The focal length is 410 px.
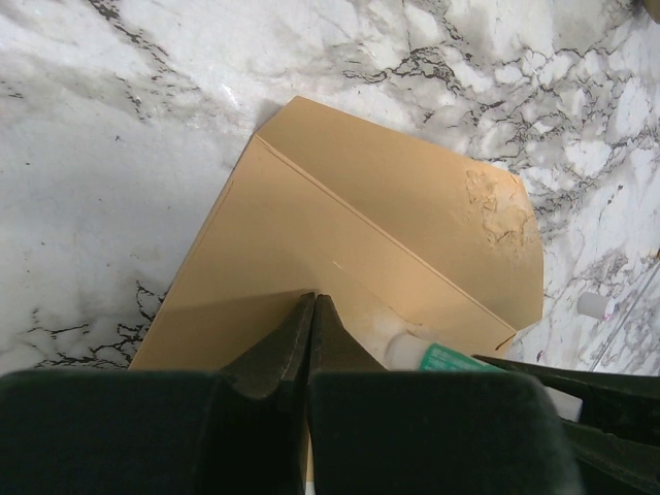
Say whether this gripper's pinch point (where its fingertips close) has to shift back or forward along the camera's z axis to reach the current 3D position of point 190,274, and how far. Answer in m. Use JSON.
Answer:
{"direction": "back", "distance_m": 0.026}

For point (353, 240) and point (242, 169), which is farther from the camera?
point (353, 240)

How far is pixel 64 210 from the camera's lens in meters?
0.100

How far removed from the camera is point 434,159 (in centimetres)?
16.2

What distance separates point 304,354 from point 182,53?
0.281 feet

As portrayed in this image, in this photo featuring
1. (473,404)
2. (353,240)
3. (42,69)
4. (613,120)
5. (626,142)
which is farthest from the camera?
(626,142)

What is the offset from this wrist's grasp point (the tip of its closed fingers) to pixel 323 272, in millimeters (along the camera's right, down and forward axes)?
(3, -11, 5)

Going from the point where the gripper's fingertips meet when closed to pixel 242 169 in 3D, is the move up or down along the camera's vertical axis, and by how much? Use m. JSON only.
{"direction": "up", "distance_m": 0.045}

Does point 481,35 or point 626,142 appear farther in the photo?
point 626,142

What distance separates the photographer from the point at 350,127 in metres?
0.144

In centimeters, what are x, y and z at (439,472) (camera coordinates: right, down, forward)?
(0.8, 1.6, 2.9)

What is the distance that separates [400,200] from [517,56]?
110 millimetres

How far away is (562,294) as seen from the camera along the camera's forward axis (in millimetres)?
309

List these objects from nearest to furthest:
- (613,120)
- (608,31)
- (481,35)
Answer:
(481,35) < (608,31) < (613,120)

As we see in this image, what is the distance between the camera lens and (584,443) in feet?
0.417

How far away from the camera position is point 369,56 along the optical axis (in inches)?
5.76

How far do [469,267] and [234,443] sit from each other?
0.177 m

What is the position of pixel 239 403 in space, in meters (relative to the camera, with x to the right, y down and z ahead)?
(-0.010, 0.015, 0.041)

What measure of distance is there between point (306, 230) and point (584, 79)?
0.223 meters

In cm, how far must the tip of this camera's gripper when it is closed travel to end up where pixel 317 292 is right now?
0.7

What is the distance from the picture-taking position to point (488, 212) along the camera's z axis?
0.590 ft

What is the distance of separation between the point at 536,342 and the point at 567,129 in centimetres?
15.3

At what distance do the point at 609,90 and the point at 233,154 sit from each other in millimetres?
285

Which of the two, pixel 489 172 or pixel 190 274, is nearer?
pixel 190 274

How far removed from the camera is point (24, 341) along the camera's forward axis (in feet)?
0.332

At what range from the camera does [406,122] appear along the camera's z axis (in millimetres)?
165

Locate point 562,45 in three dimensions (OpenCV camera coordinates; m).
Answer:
(0.130, -0.117, 0.227)
